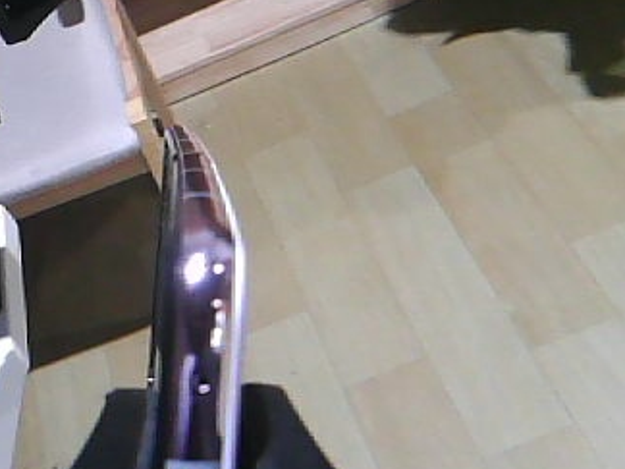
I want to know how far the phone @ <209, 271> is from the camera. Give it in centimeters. Roughly 11.7 cm from the viewpoint.
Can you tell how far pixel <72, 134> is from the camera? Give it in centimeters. Somewhere near 120.3 cm.
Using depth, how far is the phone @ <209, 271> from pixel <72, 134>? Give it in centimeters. Roughly 113.3 cm.
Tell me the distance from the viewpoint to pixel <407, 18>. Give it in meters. About 1.812 m.
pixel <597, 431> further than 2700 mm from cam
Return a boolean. false
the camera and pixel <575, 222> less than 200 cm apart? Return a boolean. true
